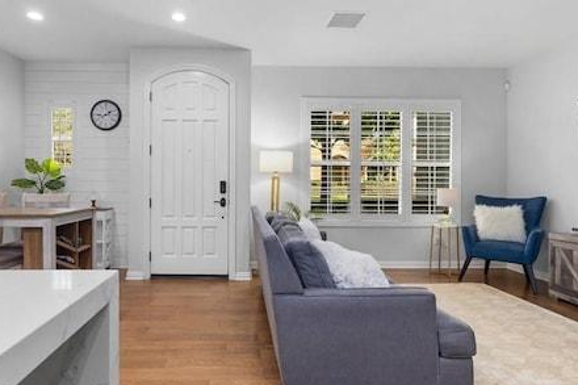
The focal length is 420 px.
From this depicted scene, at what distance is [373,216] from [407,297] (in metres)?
3.75

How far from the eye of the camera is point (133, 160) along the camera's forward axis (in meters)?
4.76

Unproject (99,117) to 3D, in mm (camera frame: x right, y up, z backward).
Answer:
(-2512, 991, -5335)

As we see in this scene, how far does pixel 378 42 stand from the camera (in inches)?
187

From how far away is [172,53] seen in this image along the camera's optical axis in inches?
189

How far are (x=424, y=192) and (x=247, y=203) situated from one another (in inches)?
98.5

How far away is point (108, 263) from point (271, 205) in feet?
7.31

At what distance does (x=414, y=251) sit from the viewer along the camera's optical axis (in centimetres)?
589

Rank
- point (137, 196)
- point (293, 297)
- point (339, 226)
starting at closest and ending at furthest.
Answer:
point (293, 297)
point (137, 196)
point (339, 226)

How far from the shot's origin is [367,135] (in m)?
5.80

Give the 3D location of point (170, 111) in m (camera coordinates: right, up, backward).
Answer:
(-1.40, 0.96, -4.82)

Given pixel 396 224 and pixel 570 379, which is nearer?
pixel 570 379

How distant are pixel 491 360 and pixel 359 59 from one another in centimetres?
377

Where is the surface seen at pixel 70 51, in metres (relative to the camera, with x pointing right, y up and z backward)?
(-2.65, 1.70, -4.83)

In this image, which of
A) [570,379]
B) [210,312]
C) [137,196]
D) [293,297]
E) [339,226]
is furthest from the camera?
[339,226]

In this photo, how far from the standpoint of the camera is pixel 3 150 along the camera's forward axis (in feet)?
15.6

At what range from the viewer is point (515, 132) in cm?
578

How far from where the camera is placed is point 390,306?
6.91 ft

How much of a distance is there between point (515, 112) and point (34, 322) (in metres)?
6.25

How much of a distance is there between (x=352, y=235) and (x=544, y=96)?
2.78 meters

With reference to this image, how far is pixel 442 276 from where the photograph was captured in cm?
542

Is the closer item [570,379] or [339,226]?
[570,379]

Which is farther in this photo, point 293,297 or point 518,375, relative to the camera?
point 518,375
